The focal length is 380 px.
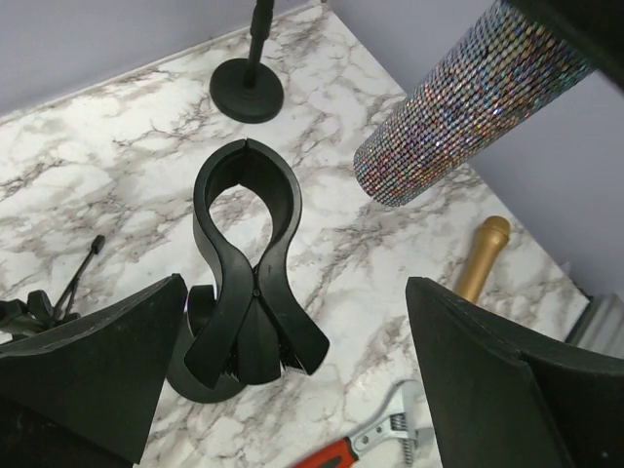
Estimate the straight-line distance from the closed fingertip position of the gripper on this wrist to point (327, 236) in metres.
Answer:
0.383

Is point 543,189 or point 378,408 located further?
point 543,189

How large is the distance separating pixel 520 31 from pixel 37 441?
15.8 cm

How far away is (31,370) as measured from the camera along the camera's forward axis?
6.7 cm

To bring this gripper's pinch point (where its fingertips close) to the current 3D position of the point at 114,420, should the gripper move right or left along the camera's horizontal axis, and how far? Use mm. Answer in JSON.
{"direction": "left", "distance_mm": 44}

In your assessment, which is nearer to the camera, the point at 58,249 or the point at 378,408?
the point at 58,249

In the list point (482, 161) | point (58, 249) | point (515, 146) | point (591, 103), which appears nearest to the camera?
point (58, 249)

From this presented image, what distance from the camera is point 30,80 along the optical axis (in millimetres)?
448

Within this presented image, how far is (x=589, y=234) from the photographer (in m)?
0.625

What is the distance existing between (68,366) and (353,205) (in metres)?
0.503

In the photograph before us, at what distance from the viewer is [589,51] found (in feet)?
0.319

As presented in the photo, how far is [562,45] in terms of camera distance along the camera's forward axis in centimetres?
10.9

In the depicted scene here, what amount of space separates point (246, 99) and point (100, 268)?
30.0cm

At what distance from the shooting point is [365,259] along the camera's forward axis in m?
0.537

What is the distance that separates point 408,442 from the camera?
0.459 m

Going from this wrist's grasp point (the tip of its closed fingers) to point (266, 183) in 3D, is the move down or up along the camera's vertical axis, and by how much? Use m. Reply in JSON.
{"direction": "up", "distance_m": 0.044}

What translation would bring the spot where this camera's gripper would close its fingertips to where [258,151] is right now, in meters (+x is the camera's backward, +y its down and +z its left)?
(-0.012, -0.055, 0.017)

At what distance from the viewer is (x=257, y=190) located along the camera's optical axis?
0.180 meters

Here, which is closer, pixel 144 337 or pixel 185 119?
pixel 144 337

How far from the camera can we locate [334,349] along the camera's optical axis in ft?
1.573

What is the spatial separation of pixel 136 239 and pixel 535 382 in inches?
18.10

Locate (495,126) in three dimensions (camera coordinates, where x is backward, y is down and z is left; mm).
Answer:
(-137, -41, -65)

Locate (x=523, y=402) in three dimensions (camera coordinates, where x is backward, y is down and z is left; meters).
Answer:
(-0.070, 0.030, -0.039)

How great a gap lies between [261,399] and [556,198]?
562 mm

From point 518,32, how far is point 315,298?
409mm

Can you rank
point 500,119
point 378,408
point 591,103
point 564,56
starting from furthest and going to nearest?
point 591,103
point 378,408
point 500,119
point 564,56

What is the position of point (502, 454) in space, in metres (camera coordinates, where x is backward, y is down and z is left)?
(-0.079, 0.045, -0.039)
